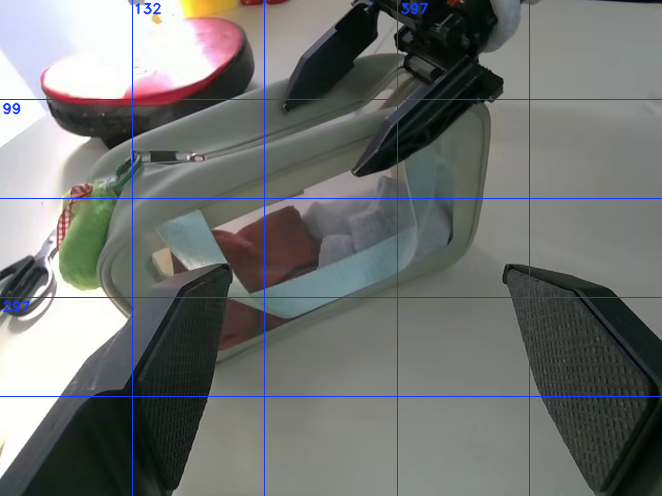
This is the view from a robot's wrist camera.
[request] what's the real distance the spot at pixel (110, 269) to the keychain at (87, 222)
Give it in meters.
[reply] approximately 0.026 metres
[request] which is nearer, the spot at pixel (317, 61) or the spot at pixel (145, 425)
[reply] the spot at pixel (145, 425)
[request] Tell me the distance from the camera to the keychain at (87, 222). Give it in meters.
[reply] approximately 0.203 metres
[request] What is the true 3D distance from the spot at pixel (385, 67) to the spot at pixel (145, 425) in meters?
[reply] approximately 0.256 metres
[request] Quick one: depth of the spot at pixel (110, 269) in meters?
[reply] approximately 0.206 metres
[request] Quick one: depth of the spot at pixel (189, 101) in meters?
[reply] approximately 0.444 metres
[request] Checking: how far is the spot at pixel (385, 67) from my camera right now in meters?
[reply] approximately 0.262 metres
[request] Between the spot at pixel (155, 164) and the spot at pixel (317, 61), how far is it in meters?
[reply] approximately 0.111 metres
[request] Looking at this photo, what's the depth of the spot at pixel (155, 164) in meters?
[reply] approximately 0.215 metres
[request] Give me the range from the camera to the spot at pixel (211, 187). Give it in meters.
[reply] approximately 0.202 metres
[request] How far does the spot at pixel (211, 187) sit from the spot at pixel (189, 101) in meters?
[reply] approximately 0.292 metres
